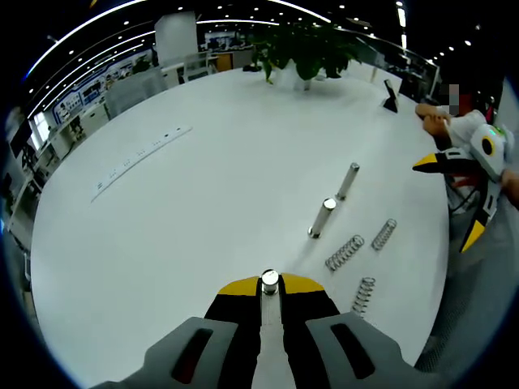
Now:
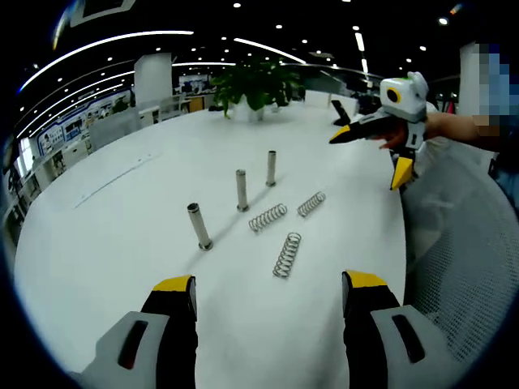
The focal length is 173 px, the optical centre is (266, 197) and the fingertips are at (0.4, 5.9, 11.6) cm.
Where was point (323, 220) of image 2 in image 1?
[393, 257]
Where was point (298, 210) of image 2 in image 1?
[373, 243]
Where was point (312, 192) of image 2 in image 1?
[384, 217]
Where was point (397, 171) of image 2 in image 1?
[472, 235]
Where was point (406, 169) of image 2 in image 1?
[478, 236]
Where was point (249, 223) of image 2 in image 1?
[326, 259]
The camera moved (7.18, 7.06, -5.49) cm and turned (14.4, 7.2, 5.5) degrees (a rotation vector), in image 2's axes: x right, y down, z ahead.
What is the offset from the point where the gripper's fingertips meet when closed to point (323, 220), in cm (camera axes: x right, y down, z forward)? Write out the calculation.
Match in image 1: (393, 257)
Lens distortion: too large to triangulate
Depth by eye ≈ 22.1 cm
Right of the camera ≈ 7.5 cm
Down from the camera ≈ 3.1 cm
Offset = (right, down, depth) - fingertips = (7.5, 3.1, 22.1) - (0.4, 5.9, 11.6) = (7.1, -2.8, 10.5) cm
Would the fingertips close on that exact spot? no
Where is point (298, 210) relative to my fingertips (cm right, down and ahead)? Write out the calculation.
Match in image 1: (373, 243)
Lens distortion: too large to triangulate
Depth by eye ≈ 22.6 cm
Right of the camera = (x - centre x) × depth / focal length = (298 - 266) × 22.6 / 173 = 4.2 cm
Down from the camera = (y - centre y) × depth / focal length = (210 - 197) × 22.6 / 173 = 1.7 cm
Offset = (right, down, depth) - fingertips = (4.2, 1.7, 22.6) - (0.4, 5.9, 11.6) = (3.8, -4.2, 11.0) cm
Would the fingertips close on that exact spot? no
